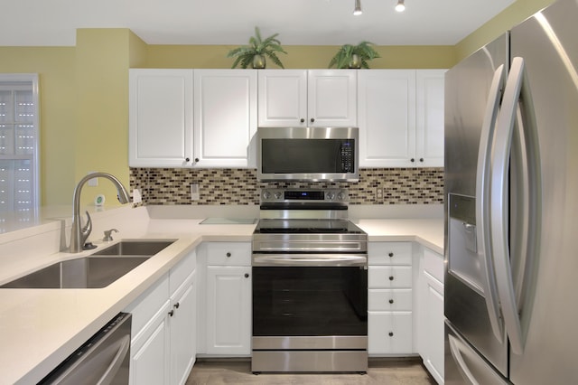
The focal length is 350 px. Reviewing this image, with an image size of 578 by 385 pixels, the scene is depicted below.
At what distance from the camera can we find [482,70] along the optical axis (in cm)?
100

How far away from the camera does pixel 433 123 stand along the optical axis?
2602 mm

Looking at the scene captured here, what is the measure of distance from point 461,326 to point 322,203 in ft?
5.56

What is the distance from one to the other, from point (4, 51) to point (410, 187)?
3.80 m

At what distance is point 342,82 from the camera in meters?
2.58

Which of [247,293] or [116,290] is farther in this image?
[247,293]

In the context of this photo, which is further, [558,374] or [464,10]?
[464,10]

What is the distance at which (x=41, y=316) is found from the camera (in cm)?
89

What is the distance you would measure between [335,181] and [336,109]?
0.55 meters

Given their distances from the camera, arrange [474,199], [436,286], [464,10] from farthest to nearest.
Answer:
[464,10] > [436,286] > [474,199]

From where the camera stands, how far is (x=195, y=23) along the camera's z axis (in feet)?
8.38

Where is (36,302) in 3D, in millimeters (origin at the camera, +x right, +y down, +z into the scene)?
(-720, 313, 998)

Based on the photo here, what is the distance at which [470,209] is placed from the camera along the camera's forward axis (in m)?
1.06

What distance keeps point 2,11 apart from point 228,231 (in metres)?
2.24

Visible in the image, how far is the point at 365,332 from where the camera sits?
2.21 metres

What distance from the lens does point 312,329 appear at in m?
2.19

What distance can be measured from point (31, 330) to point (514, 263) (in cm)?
115

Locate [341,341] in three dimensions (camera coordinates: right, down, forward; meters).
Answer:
(0.33, 0.93, 2.19)

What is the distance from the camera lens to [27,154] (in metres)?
3.29

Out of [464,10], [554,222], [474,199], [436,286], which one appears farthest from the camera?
[464,10]

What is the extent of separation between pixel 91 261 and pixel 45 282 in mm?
206

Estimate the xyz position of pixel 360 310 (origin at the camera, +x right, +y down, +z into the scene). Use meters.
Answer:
(0.45, 0.74, 2.20)
